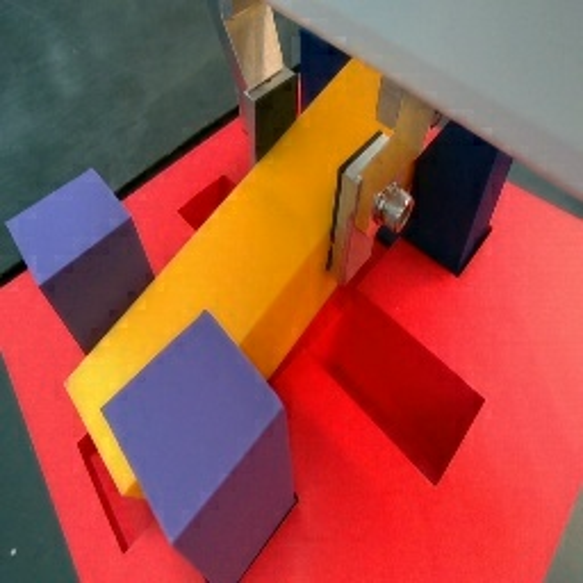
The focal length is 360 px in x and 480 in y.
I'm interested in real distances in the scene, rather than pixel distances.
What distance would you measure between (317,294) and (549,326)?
0.318 ft

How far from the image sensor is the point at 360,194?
4.33 inches

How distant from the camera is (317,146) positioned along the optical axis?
13.8cm

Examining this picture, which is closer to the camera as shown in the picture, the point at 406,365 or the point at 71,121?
the point at 406,365

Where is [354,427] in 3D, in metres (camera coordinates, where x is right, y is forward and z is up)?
(0.026, 0.132, -0.037)

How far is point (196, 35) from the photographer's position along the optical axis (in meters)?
0.34

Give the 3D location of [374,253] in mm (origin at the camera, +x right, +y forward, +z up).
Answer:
(47, 187, 16)

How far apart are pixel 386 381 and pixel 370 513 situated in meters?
0.07

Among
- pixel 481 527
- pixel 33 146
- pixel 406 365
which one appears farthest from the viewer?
pixel 33 146

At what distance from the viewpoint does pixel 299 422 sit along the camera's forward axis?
0.443 feet

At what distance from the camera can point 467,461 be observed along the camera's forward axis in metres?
0.12

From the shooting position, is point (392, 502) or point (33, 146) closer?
point (392, 502)

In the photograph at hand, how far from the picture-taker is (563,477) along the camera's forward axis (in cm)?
11.7

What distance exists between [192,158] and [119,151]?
11.5 centimetres

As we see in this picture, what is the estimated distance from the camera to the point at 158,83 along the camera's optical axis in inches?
12.60

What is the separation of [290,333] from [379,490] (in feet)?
0.17

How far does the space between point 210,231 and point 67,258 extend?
0.05m

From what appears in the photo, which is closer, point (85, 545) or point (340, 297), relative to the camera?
point (85, 545)

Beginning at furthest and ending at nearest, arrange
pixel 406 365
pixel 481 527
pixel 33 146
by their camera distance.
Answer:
pixel 33 146, pixel 406 365, pixel 481 527

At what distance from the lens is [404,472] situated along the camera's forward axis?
0.401ft

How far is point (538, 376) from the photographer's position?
135 mm

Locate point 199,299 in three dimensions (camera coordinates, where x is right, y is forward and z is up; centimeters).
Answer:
(-2.8, 11.8, -0.1)

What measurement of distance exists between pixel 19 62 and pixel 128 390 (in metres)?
0.29
